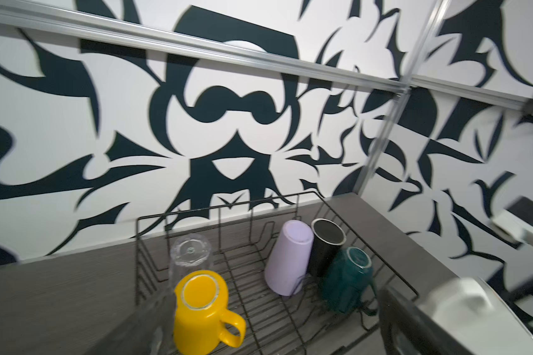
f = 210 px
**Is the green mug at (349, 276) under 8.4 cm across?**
No

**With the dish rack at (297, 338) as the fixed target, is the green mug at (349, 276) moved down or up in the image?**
down

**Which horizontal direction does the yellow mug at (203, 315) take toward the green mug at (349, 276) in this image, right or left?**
right

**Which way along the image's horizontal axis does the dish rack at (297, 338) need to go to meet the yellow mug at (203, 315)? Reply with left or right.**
left

